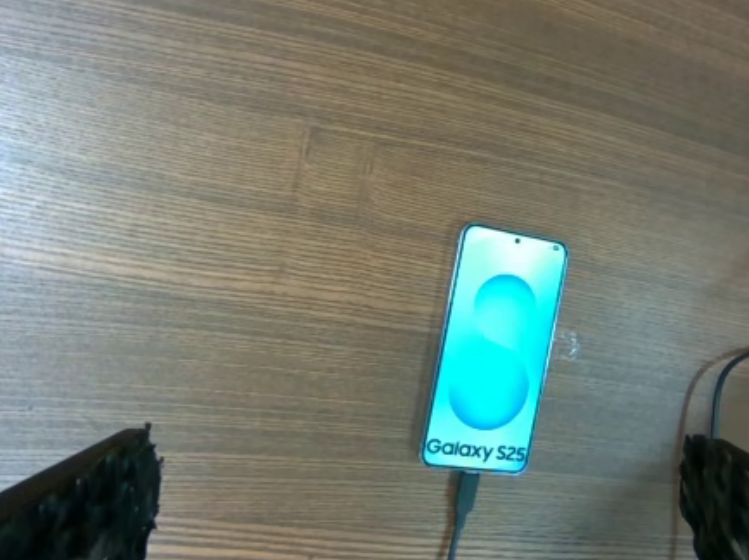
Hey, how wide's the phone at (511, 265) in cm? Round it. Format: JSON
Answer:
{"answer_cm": 7}
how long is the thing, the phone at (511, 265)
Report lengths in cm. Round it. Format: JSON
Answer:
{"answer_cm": 15}
